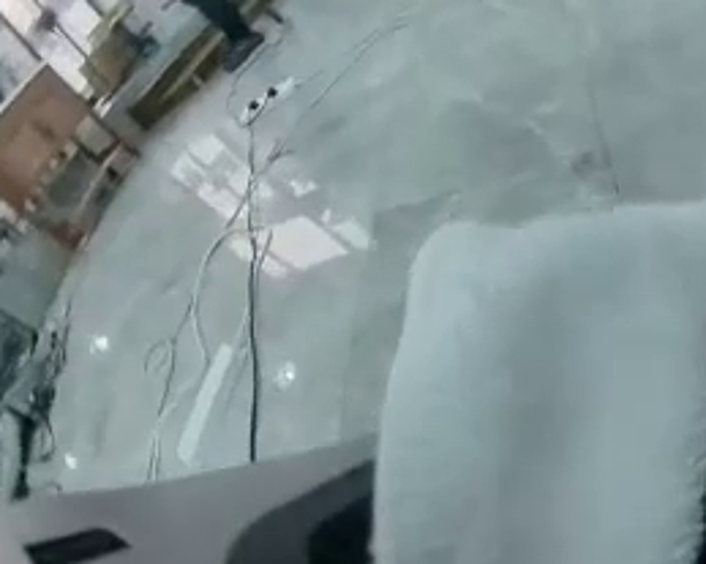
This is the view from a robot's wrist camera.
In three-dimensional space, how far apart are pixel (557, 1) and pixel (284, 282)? 33.8 inches
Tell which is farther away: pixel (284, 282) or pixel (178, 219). pixel (178, 219)
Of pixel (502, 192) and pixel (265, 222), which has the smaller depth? pixel (502, 192)
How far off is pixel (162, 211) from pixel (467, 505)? 66.9 inches
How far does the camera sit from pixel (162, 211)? 62.2 inches
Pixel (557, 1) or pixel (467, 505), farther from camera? pixel (557, 1)
